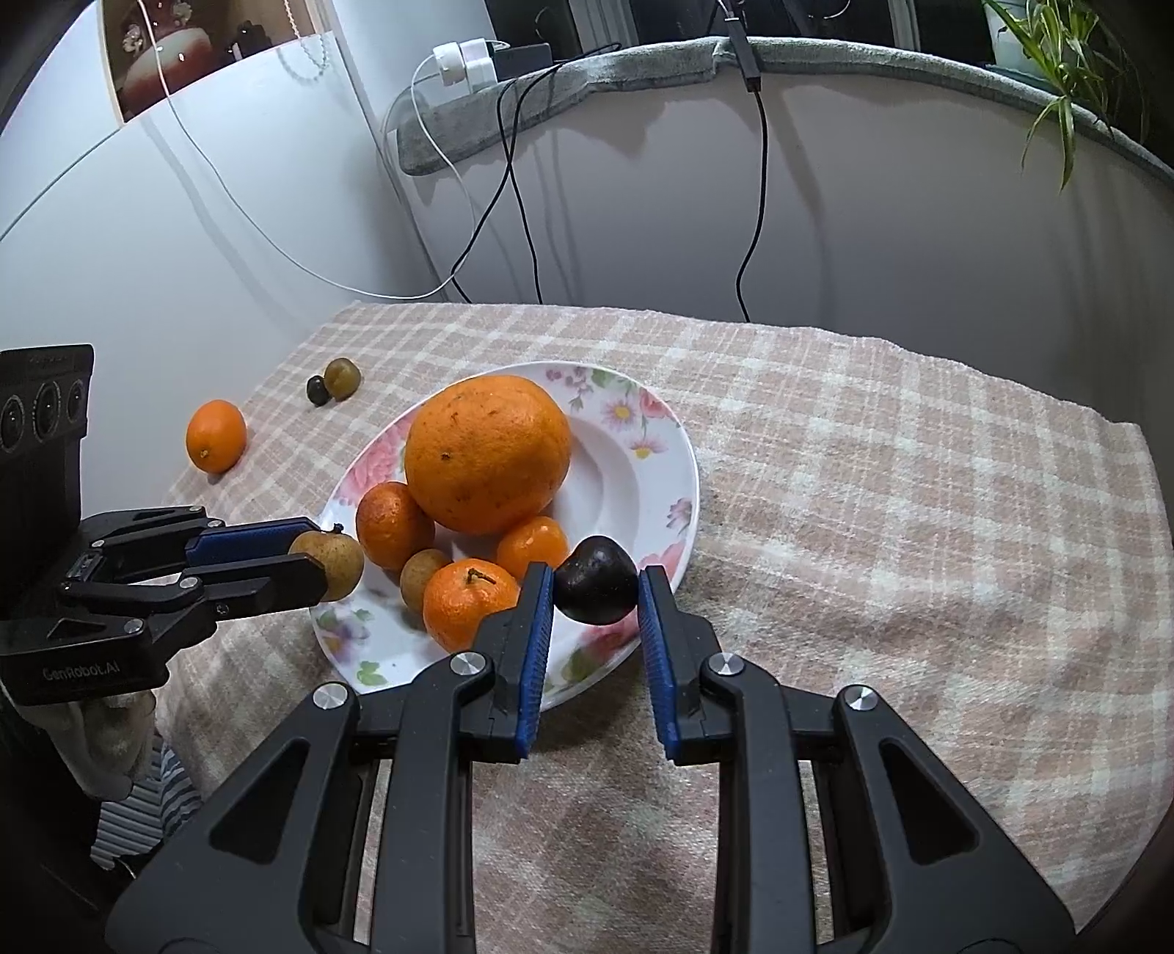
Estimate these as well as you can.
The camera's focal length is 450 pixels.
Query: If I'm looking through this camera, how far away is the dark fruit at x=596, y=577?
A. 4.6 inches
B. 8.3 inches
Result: A
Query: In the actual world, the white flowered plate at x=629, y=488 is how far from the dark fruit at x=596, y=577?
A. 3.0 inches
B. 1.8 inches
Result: A
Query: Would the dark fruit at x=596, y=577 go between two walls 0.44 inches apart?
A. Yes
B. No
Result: B
